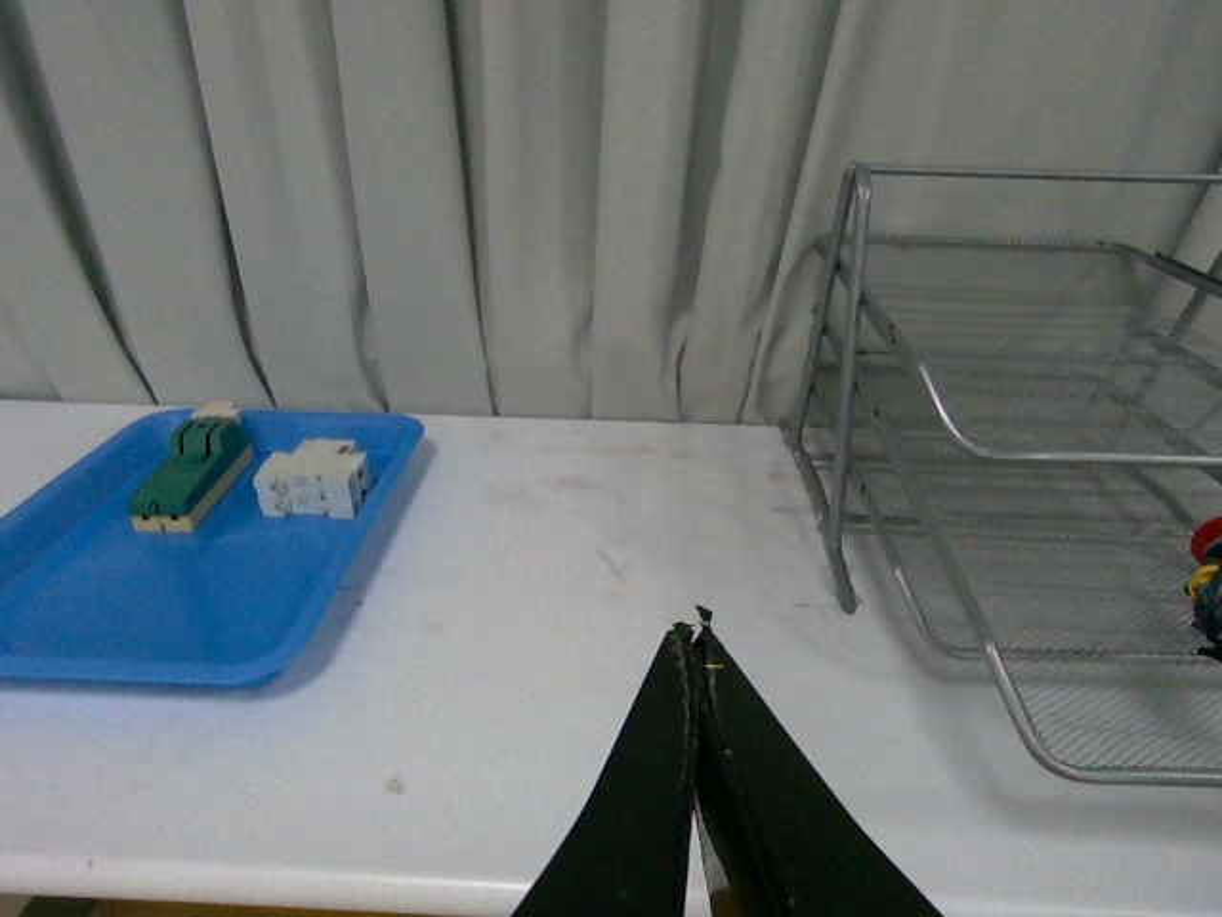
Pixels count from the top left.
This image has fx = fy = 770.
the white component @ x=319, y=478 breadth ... 8.4 cm
